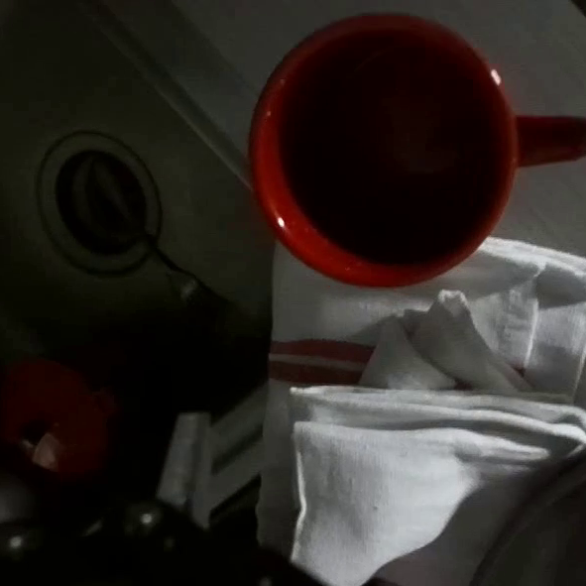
Q: If the red mug were pushed to the left in the image, would it end up nearer the photo's centre?
A: yes
Q: If a hook dragged the red mug horizontally until it reached the nearer side edge of the picture, would it move right or left?
A: right
Q: If the white cloth at (485, 330) were shoved to the right across the picture, would it head toward the edge or the middle?
A: the edge
